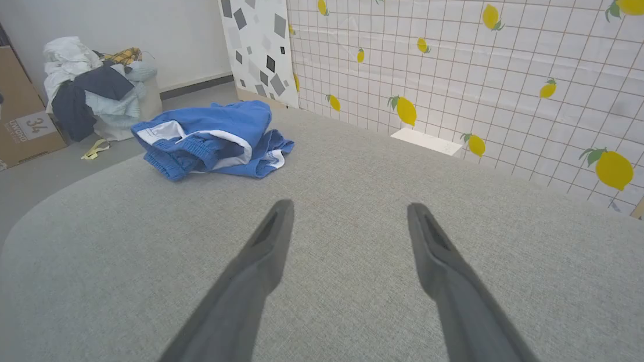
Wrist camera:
Which is nearer to the camera, would you say: the lemon-patterned grid panel at <490, 61> or the shorts at <212, 138>? -> shorts
Tell me how far it is between the shorts at <212, 138> and the lemon-patterned grid panel at <490, 61>. I need it in mm. Number only. -> 734
Would you say the point at <171, 148> lies more than 600 mm from where the camera is? Reply YES or NO. -> NO
The point at <303, 165> is further than the point at <444, 217> by how much (mm)? Number only. -> 102
How far would I have to move to get from the point at <154, 20> to the point at <444, 217> in a straight line (mm)? Number only. -> 1973
does the camera sit more than 310 mm from the point at <520, 40>
Reply YES or NO. -> YES
The point at <529, 76> and the point at <154, 20>: which one is nearer to the camera? -> point at <529, 76>
